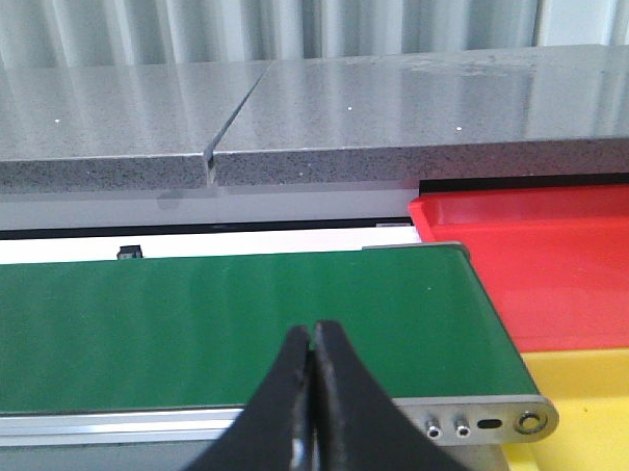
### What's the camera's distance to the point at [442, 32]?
1081 mm.

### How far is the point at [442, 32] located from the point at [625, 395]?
916 mm.

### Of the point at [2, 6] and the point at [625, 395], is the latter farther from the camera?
No.

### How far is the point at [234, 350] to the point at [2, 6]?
1133 mm.

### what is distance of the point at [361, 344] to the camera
291 mm.

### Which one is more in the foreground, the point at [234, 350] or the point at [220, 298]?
The point at [234, 350].

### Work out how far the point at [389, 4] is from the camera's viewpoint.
1038 mm.

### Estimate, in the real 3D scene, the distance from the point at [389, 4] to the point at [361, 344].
925 mm.

